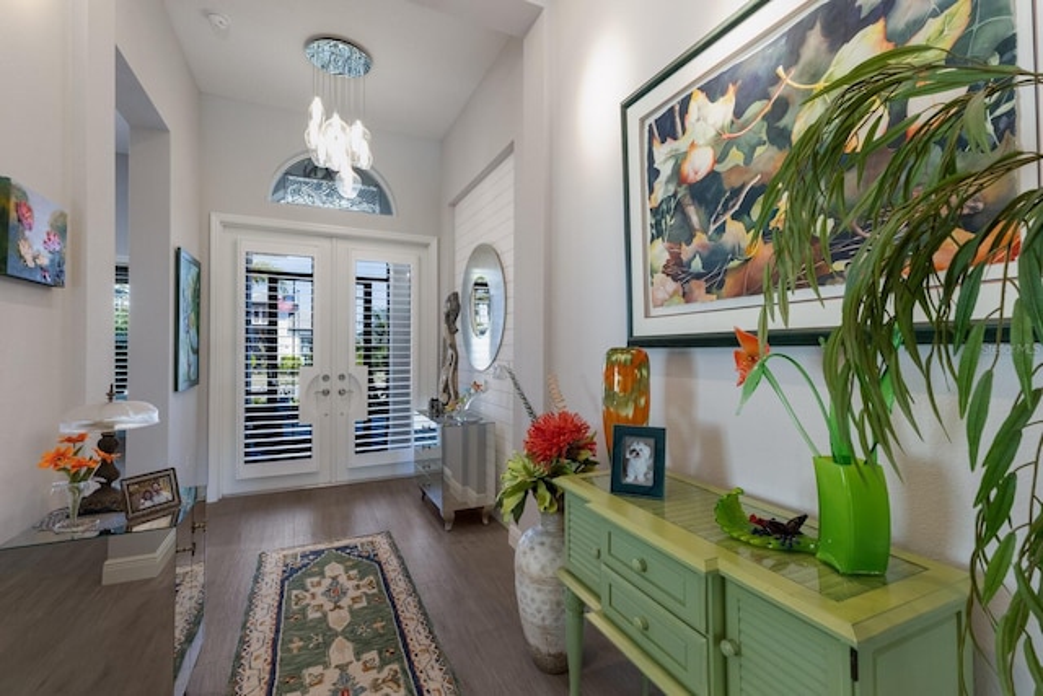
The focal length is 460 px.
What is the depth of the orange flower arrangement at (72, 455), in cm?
149.8
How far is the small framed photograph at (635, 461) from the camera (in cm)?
143.9
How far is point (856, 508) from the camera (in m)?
0.92
